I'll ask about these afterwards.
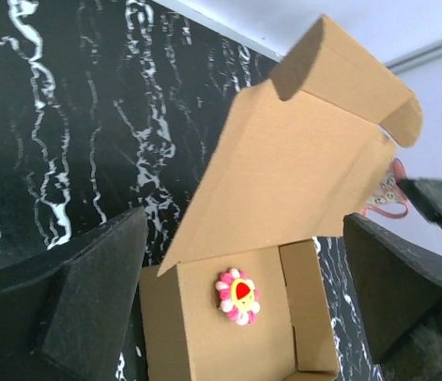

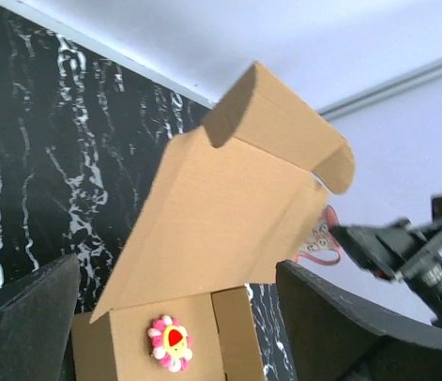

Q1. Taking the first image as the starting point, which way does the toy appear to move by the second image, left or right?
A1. left

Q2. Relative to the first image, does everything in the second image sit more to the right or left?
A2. left

